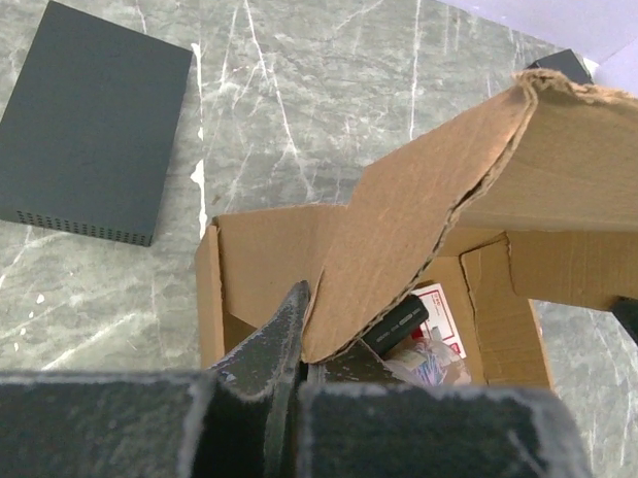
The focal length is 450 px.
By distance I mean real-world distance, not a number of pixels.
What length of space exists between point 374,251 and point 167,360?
243 millimetres

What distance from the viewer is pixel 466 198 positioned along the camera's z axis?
2.98 inches

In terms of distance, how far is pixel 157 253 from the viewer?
12.39 inches

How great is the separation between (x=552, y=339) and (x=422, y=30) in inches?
15.11

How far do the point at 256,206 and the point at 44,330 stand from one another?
6.54 inches

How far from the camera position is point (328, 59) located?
44.8 centimetres

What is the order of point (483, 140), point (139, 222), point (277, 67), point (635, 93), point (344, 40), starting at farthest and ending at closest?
point (635, 93)
point (344, 40)
point (277, 67)
point (139, 222)
point (483, 140)

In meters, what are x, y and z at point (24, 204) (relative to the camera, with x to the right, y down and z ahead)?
(-0.174, -0.020, 0.267)

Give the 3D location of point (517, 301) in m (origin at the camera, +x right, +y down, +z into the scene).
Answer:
(0.173, 0.054, 0.379)

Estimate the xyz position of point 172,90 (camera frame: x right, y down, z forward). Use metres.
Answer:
(-0.108, -0.111, 0.334)

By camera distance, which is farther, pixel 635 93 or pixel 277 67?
pixel 635 93

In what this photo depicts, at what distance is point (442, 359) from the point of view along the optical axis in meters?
0.34

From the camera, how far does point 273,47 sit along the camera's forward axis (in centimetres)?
42.3

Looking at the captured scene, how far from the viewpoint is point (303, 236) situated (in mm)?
159

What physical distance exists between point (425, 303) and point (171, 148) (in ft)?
0.77

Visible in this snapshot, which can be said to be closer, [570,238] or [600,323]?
[570,238]

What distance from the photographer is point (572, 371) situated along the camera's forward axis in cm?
45.0

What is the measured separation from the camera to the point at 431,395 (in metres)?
0.03

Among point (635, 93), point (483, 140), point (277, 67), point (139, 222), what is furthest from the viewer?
point (635, 93)

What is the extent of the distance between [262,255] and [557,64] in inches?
22.87

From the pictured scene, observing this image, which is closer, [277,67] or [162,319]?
[162,319]

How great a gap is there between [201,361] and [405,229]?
24.9cm

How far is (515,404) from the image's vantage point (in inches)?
1.27
